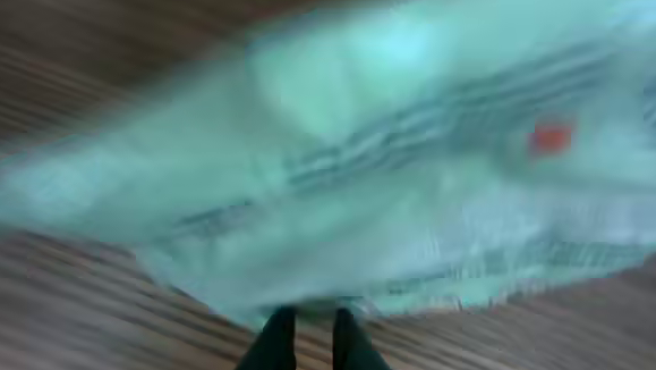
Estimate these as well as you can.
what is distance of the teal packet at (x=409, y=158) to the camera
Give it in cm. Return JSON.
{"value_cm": 9.4}
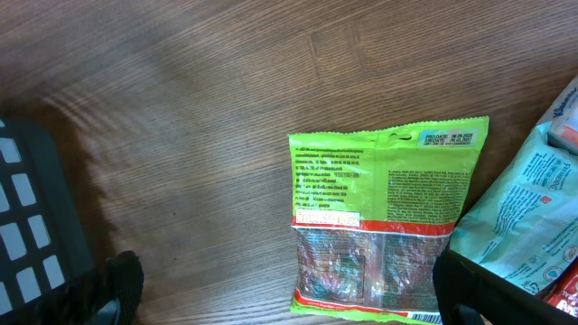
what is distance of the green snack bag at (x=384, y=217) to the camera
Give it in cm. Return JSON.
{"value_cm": 22.1}
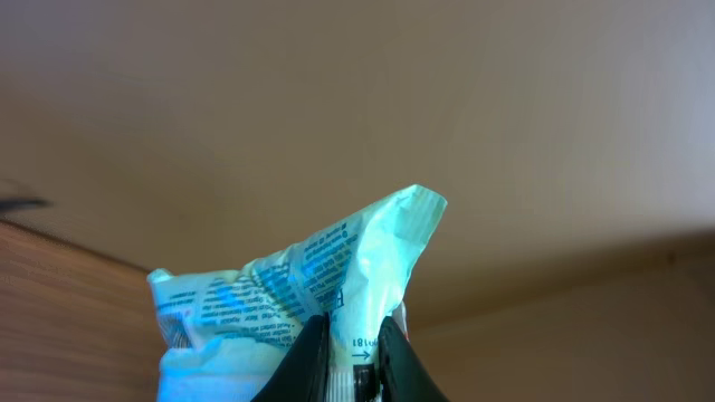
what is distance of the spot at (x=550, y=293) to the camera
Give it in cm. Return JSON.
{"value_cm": 69.4}
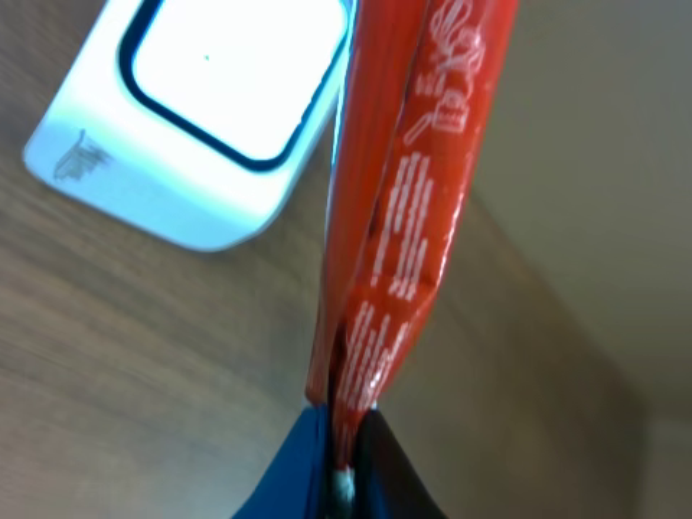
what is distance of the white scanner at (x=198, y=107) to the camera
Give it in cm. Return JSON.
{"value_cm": 16.6}
